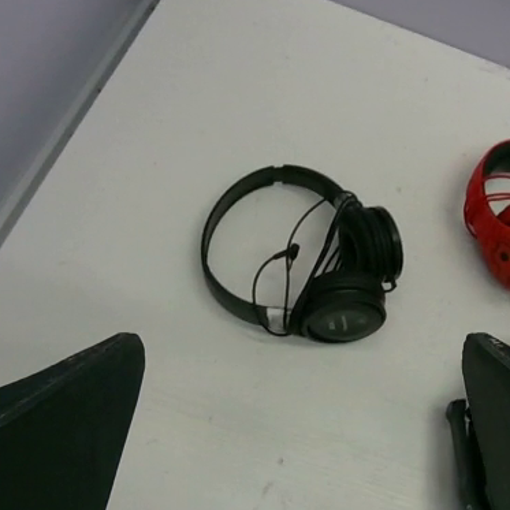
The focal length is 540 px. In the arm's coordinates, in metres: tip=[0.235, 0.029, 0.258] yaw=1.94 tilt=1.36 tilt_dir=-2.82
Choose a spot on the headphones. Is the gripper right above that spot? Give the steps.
Headphones: at (338, 308)
Where the gripper would land: (234, 472)
Gap right in the image: about 0.066 m
Gap up in the image: about 0.113 m
Image right, in the arm's axes = (cos(yaw), sin(yaw)) = (cos(1.94), sin(1.94)) = (-0.361, 0.933)
Image up, in the arm's axes = (-sin(yaw), cos(yaw)) = (-0.933, -0.361)
Move = gap right * image right + gap up * image up = 0.066 * (-0.361, 0.933) + 0.113 * (-0.933, -0.361) = (-0.129, 0.021) m
New position = tip + move = (0.235, 0.029) + (-0.129, 0.021) = (0.106, 0.050) m
Distance to move = sqrt((-0.129)^2 + 0.021^2) = 0.131 m
Lined up (within 0.02 m)? 0.131 >= 0.02, so no
